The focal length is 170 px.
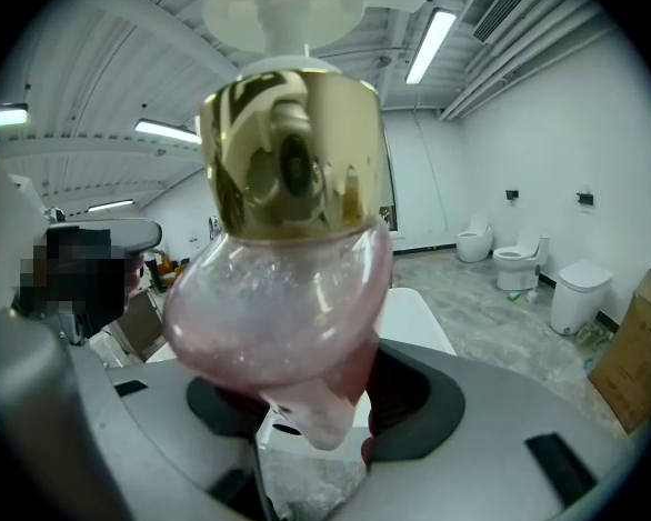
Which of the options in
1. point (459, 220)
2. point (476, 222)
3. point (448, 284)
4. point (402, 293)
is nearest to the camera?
point (402, 293)

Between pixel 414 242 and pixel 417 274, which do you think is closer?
pixel 417 274

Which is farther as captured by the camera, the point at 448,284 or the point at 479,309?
the point at 448,284

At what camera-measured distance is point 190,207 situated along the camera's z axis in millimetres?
3402

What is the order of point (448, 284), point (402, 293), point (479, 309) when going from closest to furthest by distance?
point (402, 293), point (479, 309), point (448, 284)

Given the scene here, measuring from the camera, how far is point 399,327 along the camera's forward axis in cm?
65.8

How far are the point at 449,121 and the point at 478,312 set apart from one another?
3.239 metres

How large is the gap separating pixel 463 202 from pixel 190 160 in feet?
16.976

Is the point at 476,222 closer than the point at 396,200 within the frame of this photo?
Yes

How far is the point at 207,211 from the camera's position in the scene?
3349 mm

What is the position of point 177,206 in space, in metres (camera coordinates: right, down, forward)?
(-3.944, -1.433, 3.481)

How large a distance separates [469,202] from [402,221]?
1.355 metres

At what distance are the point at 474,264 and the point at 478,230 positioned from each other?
22.22 inches

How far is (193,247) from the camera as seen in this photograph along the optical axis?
12.182 ft

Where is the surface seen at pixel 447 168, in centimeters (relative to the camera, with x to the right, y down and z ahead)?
(216.6, -163.8, 236.6)

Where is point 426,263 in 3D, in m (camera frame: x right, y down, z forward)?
(1.581, 0.056, 2.406)

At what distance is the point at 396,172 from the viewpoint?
2.632 m

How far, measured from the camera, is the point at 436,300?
5.101 ft

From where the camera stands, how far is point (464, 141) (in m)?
2.109

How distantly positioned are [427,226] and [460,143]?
1.693 meters

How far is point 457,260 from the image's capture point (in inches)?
88.92

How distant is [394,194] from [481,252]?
175.2 centimetres

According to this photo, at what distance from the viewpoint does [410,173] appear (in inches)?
101.28
